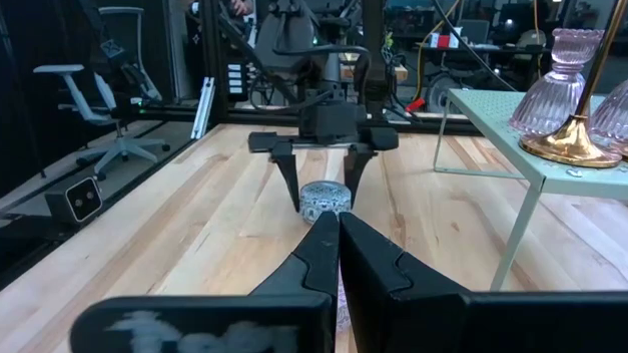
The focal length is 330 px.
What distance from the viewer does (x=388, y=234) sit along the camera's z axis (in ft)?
1.266

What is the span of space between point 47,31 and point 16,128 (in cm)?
65.7

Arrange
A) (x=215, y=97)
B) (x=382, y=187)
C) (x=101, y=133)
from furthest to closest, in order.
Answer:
(x=101, y=133) > (x=215, y=97) > (x=382, y=187)

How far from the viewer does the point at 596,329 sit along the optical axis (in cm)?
3.5

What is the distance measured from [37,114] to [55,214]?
7.600 feet

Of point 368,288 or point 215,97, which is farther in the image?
point 215,97

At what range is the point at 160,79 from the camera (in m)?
2.884

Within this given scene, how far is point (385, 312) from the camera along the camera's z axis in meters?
0.064

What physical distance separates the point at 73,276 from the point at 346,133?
31.2cm

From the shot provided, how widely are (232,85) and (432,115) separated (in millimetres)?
466

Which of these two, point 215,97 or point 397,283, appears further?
point 215,97

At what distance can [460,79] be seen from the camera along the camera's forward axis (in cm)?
357.8

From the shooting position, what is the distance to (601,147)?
250 millimetres

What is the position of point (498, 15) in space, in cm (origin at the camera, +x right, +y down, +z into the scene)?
(199.9, -174.4, 349.5)

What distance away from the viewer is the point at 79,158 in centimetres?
242.4

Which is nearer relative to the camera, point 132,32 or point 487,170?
point 487,170

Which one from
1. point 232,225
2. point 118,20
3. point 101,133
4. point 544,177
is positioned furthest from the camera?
point 101,133

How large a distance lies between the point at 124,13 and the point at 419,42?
280.1 centimetres

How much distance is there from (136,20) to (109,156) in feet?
3.197

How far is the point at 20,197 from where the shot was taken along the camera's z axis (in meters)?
2.025

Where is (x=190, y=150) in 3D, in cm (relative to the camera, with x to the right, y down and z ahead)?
(-23.1, -4.8, 61.0)

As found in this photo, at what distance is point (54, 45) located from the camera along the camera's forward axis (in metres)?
2.122

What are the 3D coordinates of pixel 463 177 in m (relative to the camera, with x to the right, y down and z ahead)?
(0.242, 0.001, 0.528)
